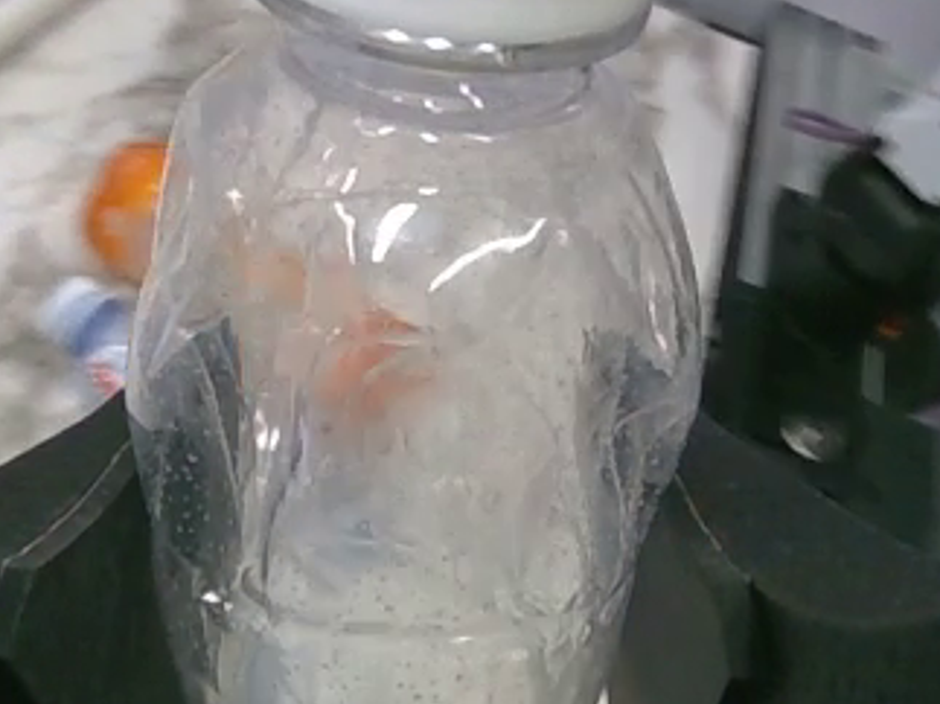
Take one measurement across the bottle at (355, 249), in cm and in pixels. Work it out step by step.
Real size ≈ 4.7 cm
Edges: (158, 228), (693, 287)
Apparent size = sqrt((693 - 158)^2 + (287 - 228)^2) = 538 px
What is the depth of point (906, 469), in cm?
63.6
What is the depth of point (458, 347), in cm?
8.5
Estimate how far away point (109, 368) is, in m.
0.495
